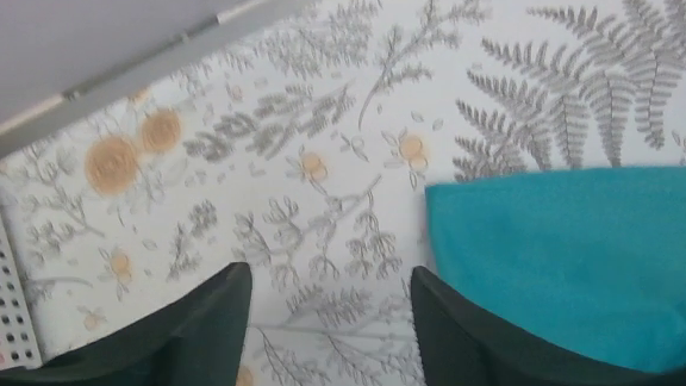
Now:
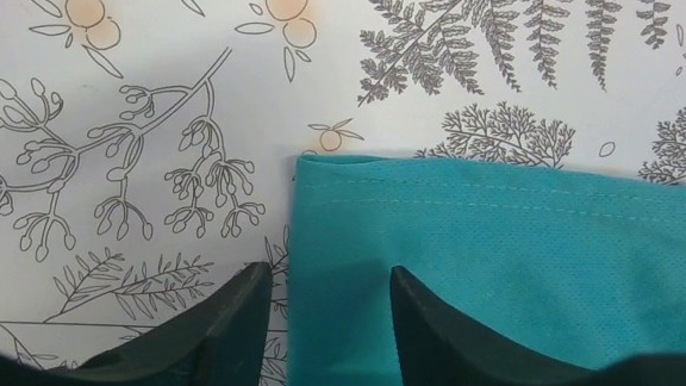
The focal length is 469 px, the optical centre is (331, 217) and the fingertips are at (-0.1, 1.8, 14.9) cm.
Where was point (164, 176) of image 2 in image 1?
[346, 244]
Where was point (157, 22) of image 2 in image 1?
[345, 165]
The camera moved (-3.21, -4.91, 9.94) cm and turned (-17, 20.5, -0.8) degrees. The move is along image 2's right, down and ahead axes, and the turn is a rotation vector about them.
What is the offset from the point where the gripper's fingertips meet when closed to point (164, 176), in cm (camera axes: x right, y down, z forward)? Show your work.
In image 1: (346, 244)
Lens distortion: small
Corrected for the turn = (346, 244) rotated by (17, -20.5, 0.8) degrees = (170, 98)
Disparity in y = 98 - 176 = -78 px
Pixels from centre = 98 - 217 = -119 px
Depth = (focal length * move down - pixels from centre * move ahead) / disparity = (469 * (-4.91) - (-119) * 9.94) / (-78) = (-2302.79 - (-1182.86)) / (-78) = -1119.93 / (-78) = 14.4 cm
Right of the camera = (x - centre x) * depth / focal length = (164 - 331) * 14.4 / 469 = -5.1 cm
Down from the camera = (y - centre y) * depth / focal length = (176 - 217) * 14.4 / 469 = -1.3 cm
Offset = (right, down, depth) - fingertips = (-5.1, -1.3, 14.4) - (-0.1, 1.8, 14.9) = (-5.0, -3.1, -0.5) cm
If I closed now, would that point be between the fingertips? no
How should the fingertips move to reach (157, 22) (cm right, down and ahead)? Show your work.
In image 1: (345, 165)
Lens distortion: small, but there's too little parallax to triangulate reliably
Depth: about 13.5 cm
Right of the camera = (x - centre x) * depth / focal length = (157 - 331) * 13.5 / 469 = -5.0 cm
Down from the camera = (y - centre y) * depth / focal length = (22 - 217) * 13.5 / 469 = -5.6 cm
Offset = (right, down, depth) - fingertips = (-5.0, -5.6, 13.5) - (-0.1, 1.8, 14.9) = (-4.9, -7.4, -1.4) cm
If I closed now, would that point be between the fingertips? no
